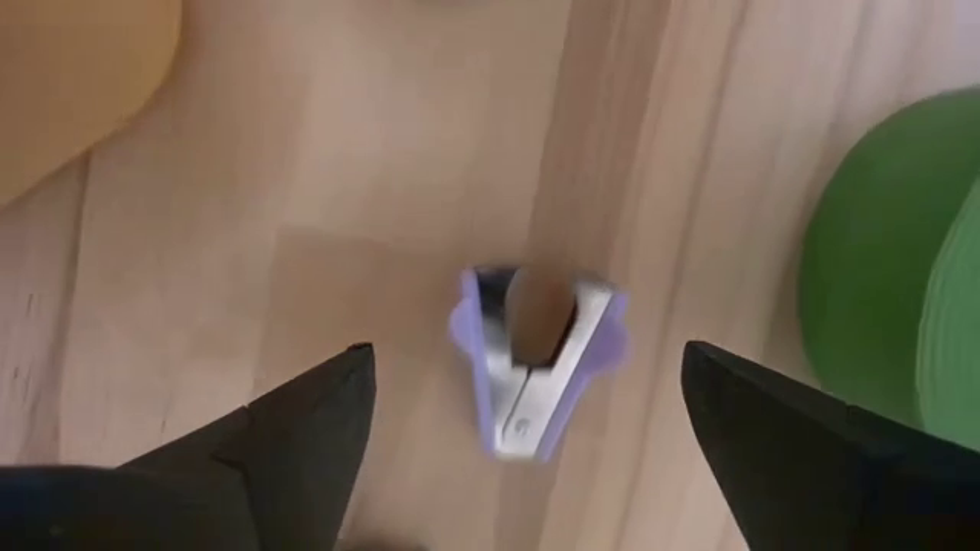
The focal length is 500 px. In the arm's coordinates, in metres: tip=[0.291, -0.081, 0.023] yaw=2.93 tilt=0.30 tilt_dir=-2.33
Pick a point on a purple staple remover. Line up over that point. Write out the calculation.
Purple staple remover: at (536, 360)
Where the gripper would land: (508, 336)
Error right in the image ≈ 0.009 m
Error up in the image ≈ -0.009 m
Image right, in the arm's axes = (cos(yaw), sin(yaw)) = (cos(2.93), sin(2.93)) = (-0.978, 0.210)
Image up, in the arm's axes = (-sin(yaw), cos(yaw)) = (-0.210, -0.978)
Move = error right × image right + error up × image up = 0.009 × (-0.978, 0.210) + (-0.009) × (-0.210, -0.978) = (-0.007, 0.011) m
New position = tip + move = (0.291, -0.081) + (-0.007, 0.011) = (0.284, -0.070) m
Distance to move = √((-0.007)² + 0.011²) = 0.013 m
Already lined up (within 0.02 m)? 0.013 < 0.02, so yes
